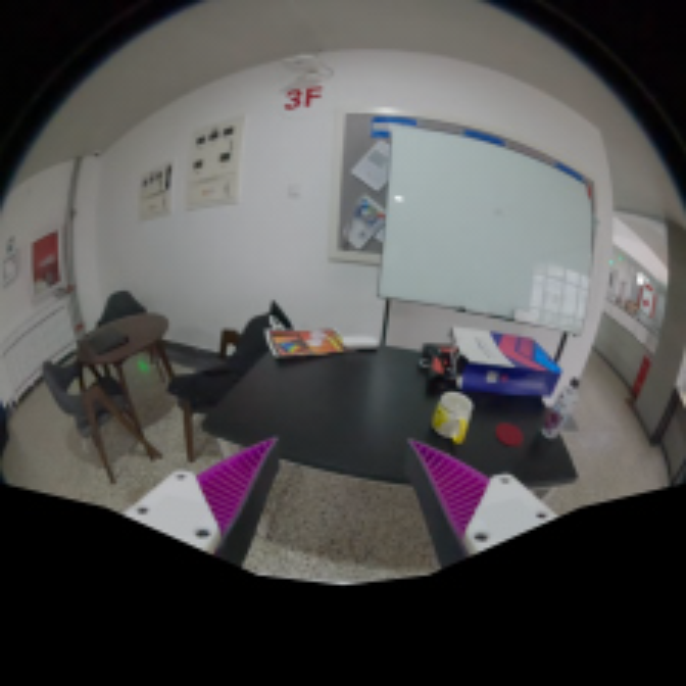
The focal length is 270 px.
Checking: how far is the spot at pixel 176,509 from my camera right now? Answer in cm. Around 6.7 cm
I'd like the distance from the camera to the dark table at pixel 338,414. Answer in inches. Around 26.3 in
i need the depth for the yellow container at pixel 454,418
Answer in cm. Around 56.8 cm
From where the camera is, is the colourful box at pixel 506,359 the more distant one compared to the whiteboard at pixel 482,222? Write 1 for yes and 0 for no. 0
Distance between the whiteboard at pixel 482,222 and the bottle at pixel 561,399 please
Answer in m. Around 0.887 m
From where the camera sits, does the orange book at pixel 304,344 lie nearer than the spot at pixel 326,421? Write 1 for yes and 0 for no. 0
